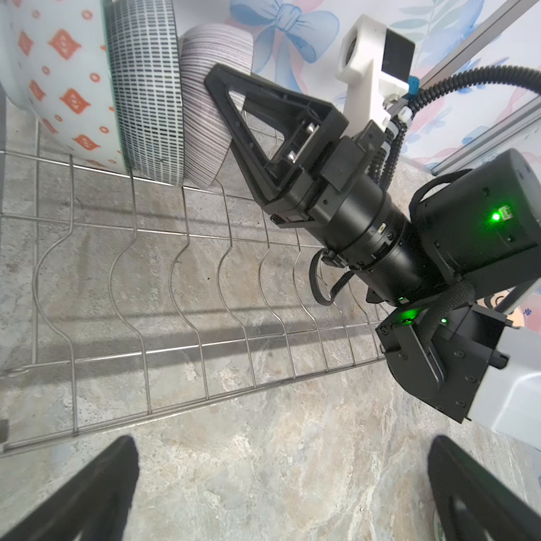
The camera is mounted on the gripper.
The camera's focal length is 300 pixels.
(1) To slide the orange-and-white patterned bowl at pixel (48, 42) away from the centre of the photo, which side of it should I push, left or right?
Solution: right
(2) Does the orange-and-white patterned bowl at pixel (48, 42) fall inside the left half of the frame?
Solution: yes
